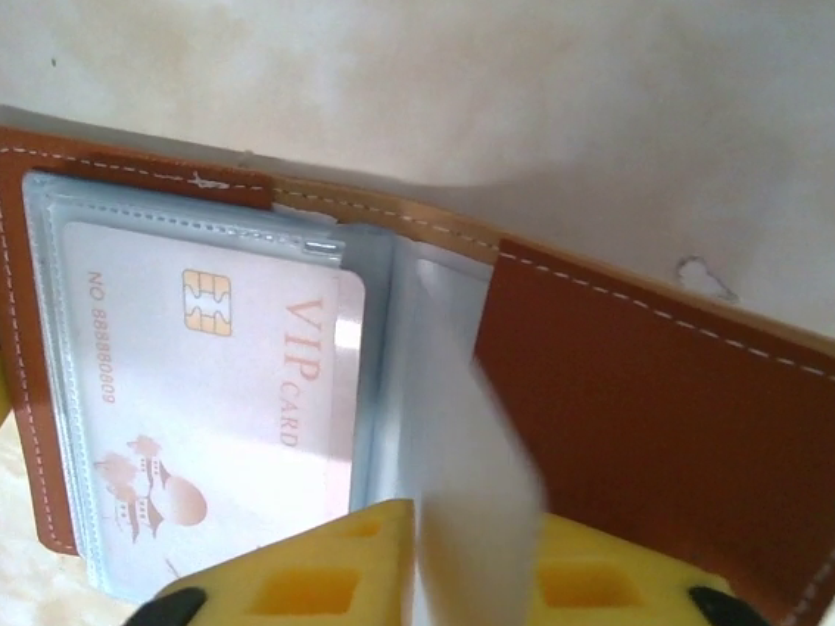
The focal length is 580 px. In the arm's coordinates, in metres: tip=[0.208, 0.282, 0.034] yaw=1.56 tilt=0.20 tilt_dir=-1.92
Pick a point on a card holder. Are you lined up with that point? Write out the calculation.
Card holder: pixel (681, 419)
Going straight down, the gripper lands at: (471, 431)
Error right in the image ≈ 0.032 m
Error up in the image ≈ 0.025 m
Image right, in the arm's axes = (cos(yaw), sin(yaw)) = (cos(1.56), sin(1.56)) = (0.011, 1.000)
Image up, in the arm's axes = (-sin(yaw), cos(yaw)) = (-1.000, 0.011)
Move = error right · image right + error up · image up = 0.032 · (0.011, 1.000) + 0.025 · (-1.000, 0.011) = (-0.025, 0.032) m
Target = tip + move = (0.208, 0.282) + (-0.025, 0.032) = (0.183, 0.314) m
Distance to move = √((-0.025)² + 0.032²) = 0.041 m
Lined up (within 0.02 m)? 0.041 ≥ 0.02, so no
